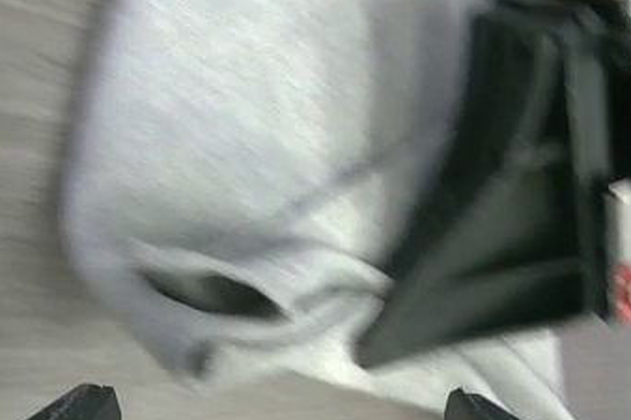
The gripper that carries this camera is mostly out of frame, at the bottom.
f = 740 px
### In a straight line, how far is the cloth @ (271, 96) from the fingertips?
approximately 0.122 m

